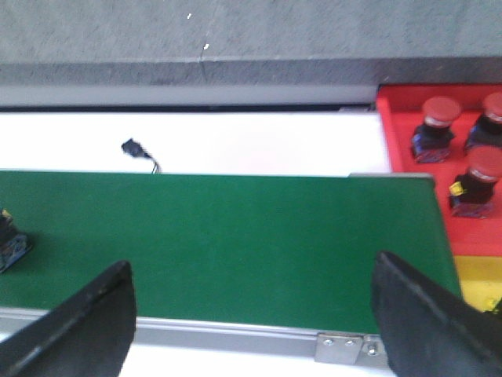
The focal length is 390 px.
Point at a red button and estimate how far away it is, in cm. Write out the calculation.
Pixel: (443, 109)
Opposite edges: (423, 109), (460, 109)
Apparent span = 460 - 423 = 37 px
Real span ≈ 3.7 cm
Depth = focal length × real span / apparent span = 390 × 3.7 / 37 = 39.0 cm
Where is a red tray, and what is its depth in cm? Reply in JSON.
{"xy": [473, 236], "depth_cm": 39.7}
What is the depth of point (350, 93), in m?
0.52
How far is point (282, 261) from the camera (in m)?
0.33
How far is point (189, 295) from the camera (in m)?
0.31
